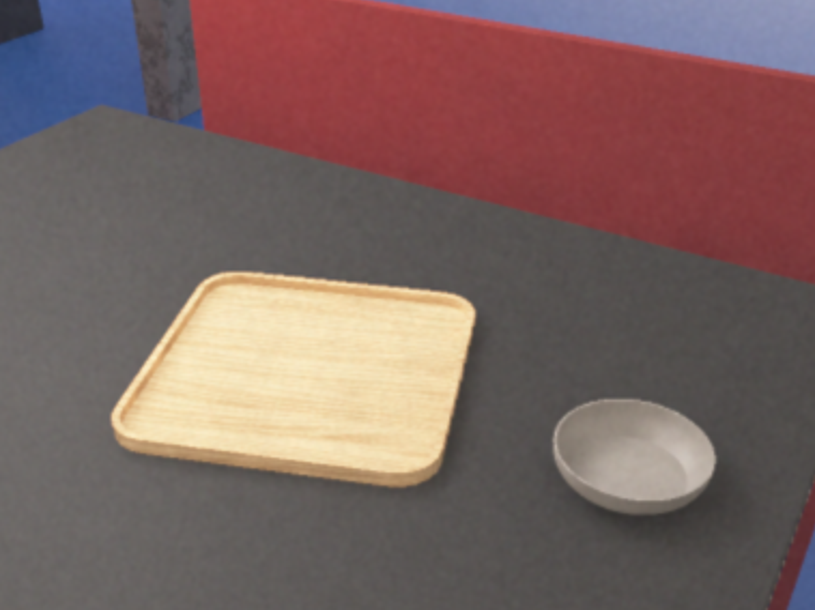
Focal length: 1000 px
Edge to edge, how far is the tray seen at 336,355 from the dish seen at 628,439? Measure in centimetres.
roughly 7.1 centimeters
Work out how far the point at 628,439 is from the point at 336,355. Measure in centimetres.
roughly 22.3 centimeters
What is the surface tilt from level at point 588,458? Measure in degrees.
roughly 1°
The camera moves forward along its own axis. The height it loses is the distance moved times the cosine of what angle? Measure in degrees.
roughly 58°
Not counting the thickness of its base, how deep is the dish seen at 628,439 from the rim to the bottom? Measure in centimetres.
roughly 2.2 centimeters
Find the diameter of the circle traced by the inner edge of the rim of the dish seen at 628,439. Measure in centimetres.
roughly 9.7 centimeters
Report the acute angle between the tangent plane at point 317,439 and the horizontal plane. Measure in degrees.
roughly 0°
